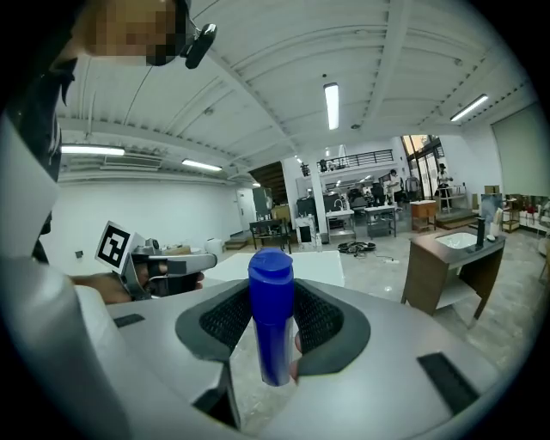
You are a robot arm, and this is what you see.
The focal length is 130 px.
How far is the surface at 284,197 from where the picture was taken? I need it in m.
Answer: Approx. 5.60 metres.
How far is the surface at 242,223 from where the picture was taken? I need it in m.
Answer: Approx. 6.01 metres.
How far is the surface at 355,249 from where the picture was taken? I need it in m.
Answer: Approx. 2.38 metres.
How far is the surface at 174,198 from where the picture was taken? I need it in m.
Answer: Approx. 3.32 metres.
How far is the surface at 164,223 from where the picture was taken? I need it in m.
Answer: Approx. 2.98 metres.
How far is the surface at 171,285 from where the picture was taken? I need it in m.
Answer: Approx. 0.17 metres.
